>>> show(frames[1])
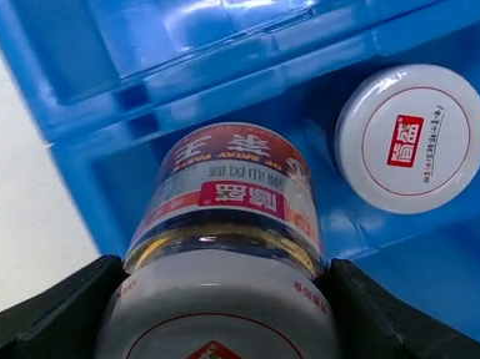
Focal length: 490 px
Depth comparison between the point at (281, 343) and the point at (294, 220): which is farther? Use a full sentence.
Comparing the point at (281, 343) with the point at (294, 220), the object at greater depth is the point at (294, 220).
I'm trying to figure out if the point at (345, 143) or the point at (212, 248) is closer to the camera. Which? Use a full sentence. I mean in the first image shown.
Between the point at (345, 143) and the point at (212, 248), the one closer to the camera is the point at (212, 248).
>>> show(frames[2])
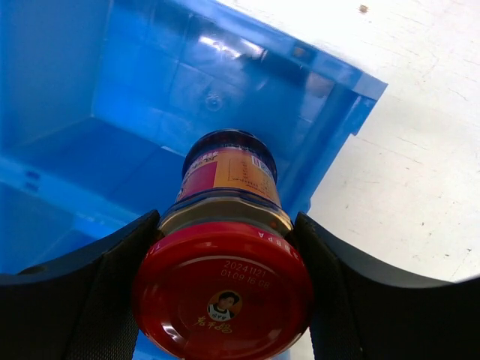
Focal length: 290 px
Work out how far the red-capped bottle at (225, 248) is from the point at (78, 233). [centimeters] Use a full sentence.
The red-capped bottle at (225, 248) and the point at (78, 233) are 32.3 cm apart.
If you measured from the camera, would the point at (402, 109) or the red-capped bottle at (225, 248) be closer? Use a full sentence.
Of the point at (402, 109) and the red-capped bottle at (225, 248), the one in front from the camera's view is the red-capped bottle at (225, 248).
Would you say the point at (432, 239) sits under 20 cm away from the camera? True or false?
false
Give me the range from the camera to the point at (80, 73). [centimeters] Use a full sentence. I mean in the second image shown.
The distance from the camera to the point at (80, 73) is 24.9 cm.
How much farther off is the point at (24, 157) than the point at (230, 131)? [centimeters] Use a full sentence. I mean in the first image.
Along the optical axis, the point at (24, 157) is offset behind the point at (230, 131) by 12.5 cm.
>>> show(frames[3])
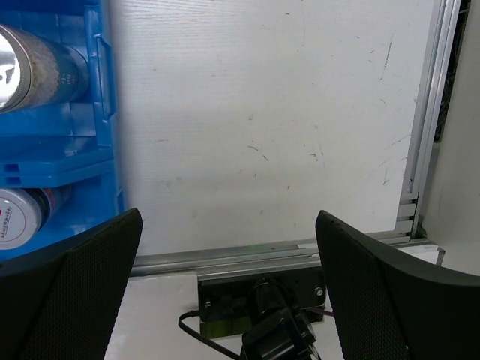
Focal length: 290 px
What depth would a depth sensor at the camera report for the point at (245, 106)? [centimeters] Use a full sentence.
The camera is separated from the point at (245, 106) by 35.9 cm.
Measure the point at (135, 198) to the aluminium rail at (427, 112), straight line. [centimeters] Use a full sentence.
The direct distance between the point at (135, 198) and the aluminium rail at (427, 112) works out to 43.1 cm.
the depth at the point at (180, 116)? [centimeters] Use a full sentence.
The point at (180, 116) sits 35.0 cm from the camera.
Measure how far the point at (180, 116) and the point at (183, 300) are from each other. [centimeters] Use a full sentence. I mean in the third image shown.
The point at (183, 300) lies at a distance from the point at (180, 116) of about 26.2 cm.
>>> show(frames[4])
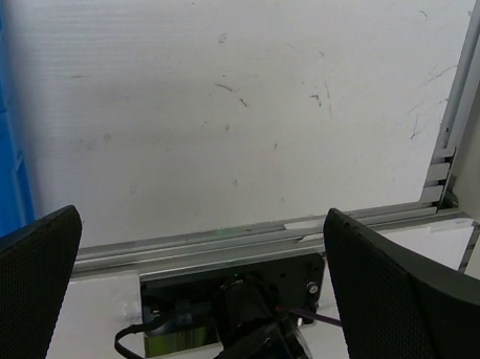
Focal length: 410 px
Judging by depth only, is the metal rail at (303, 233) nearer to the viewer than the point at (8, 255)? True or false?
false
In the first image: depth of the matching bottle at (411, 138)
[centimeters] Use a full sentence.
As far as I can tell, the matching bottle at (411, 138) is 19.8 cm from the camera.
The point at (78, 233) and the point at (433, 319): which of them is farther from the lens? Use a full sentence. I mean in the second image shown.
Looking at the point at (78, 233) and the point at (433, 319), the one further back is the point at (78, 233).
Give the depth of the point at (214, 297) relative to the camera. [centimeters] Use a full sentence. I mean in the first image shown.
The distance from the camera to the point at (214, 297) is 9.9 cm.
